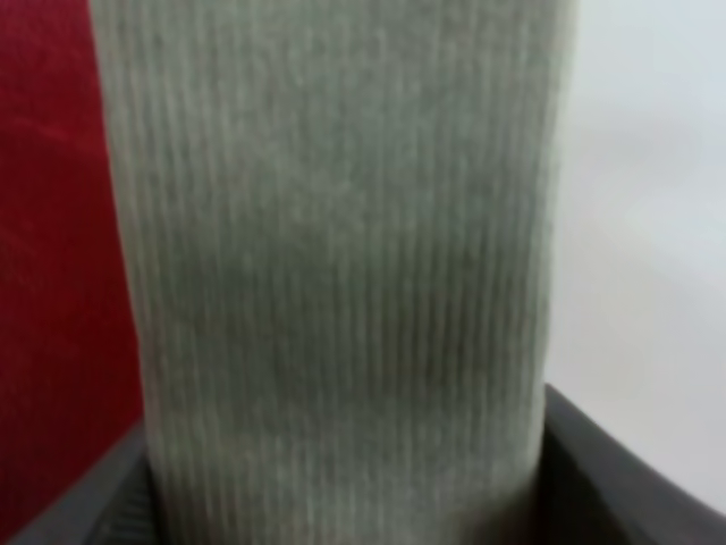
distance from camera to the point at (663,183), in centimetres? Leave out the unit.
37.3
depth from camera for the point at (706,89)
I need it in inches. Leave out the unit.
14.2
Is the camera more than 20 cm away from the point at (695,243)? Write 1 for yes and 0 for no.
1
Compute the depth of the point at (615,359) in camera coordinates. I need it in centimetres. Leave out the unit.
40.0
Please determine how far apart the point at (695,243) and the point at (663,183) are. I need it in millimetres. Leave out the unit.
37
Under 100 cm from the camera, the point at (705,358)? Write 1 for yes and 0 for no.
1
